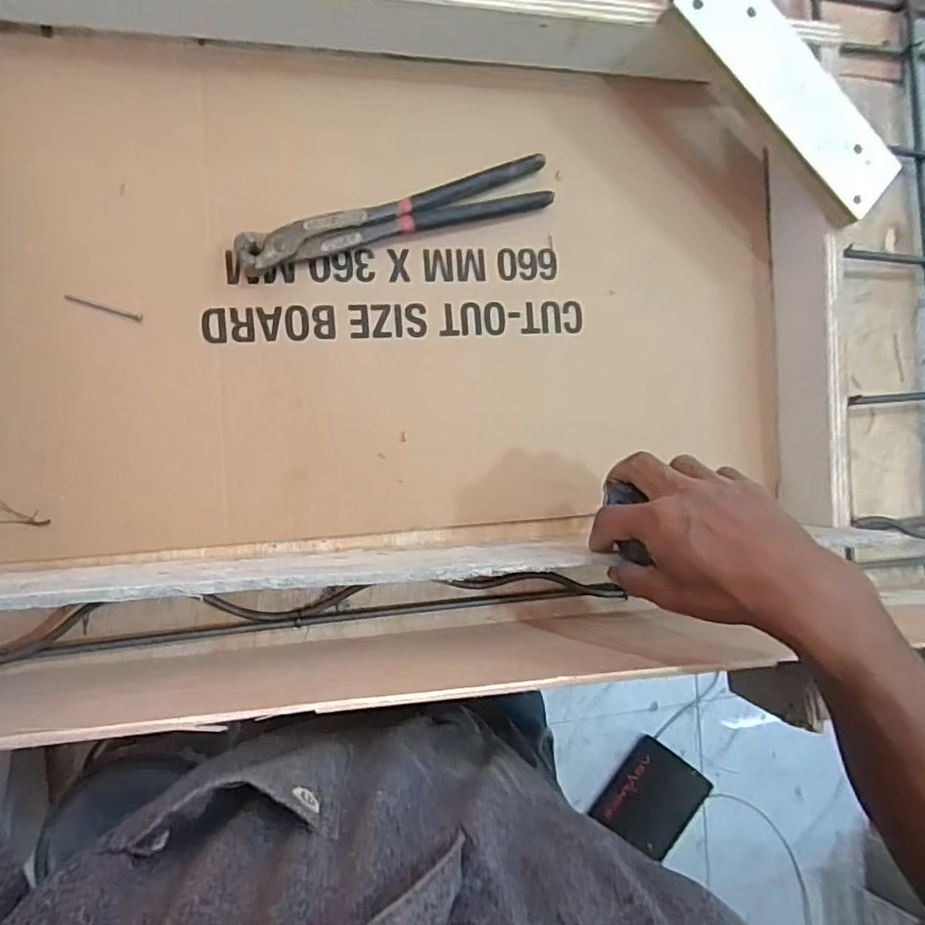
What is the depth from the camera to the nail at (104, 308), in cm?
42.3
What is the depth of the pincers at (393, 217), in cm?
45.0
